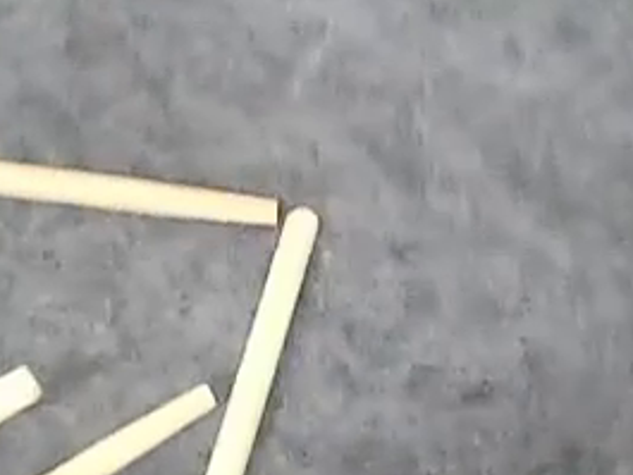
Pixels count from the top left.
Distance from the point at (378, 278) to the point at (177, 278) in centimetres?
3.4 centimetres
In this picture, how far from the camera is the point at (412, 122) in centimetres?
19.3 centimetres
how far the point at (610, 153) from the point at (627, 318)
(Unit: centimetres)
3.0 centimetres
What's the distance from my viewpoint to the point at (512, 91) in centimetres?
19.7 centimetres
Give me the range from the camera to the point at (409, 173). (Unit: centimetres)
19.0 centimetres
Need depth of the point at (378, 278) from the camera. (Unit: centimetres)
18.4 centimetres
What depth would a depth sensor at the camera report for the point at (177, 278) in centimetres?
18.0 centimetres
